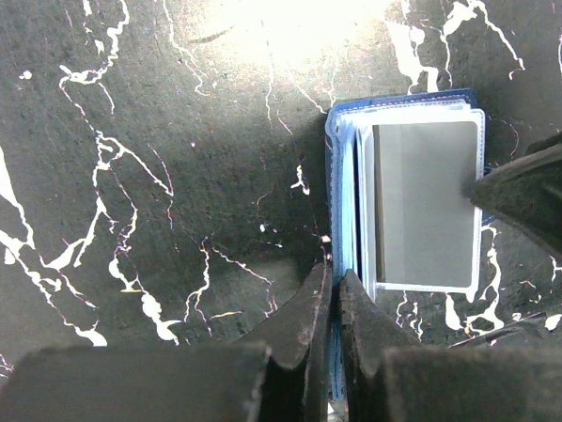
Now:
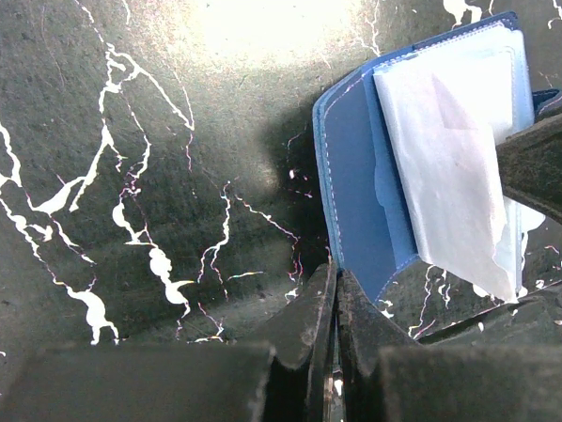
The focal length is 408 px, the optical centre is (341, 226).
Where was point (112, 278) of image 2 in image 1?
[111, 320]
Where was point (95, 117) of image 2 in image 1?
[90, 190]
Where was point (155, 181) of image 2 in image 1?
[143, 240]
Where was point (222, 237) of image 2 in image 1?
[203, 283]
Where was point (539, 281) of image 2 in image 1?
[516, 314]
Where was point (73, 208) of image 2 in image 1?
[77, 264]
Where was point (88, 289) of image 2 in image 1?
[92, 328]
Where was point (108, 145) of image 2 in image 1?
[102, 212]
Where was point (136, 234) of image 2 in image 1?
[130, 283]
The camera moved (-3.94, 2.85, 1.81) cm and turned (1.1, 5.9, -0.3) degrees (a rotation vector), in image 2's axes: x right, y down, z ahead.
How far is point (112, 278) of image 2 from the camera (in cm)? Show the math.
In image 1: (111, 320)
Lens distortion: small
With the camera's turn undone = (111, 320) rotated by (-1.1, -5.9, 0.3) degrees = (50, 334)
Shift in x = 50 - 112 = -62 px
Pixels from centre = 50 - 341 = -291 px
Depth = (focal length × move right - pixels from centre × move ahead) / shift = (408 × (-3.94) - (-291) × 1.81) / (-62) = (-1607.52 - (-526.71)) / (-62) = -1080.81 / (-62) = 17.4 cm
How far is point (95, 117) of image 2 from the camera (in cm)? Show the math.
In image 1: (90, 190)
Lens distortion: small
With the camera's turn undone = (90, 190) rotated by (-1.1, -5.9, 0.3) degrees = (29, 194)
Shift in y = 194 - 117 = 77 px
Pixels from centre = 194 - 226 = -32 px
Depth = (focal length × move down - pixels from centre × move ahead) / shift = (408 × 2.85 - (-32) × 1.81) / 77 = (1162.8 - (-57.92)) / 77 = 1220.72 / 77 = 15.9 cm
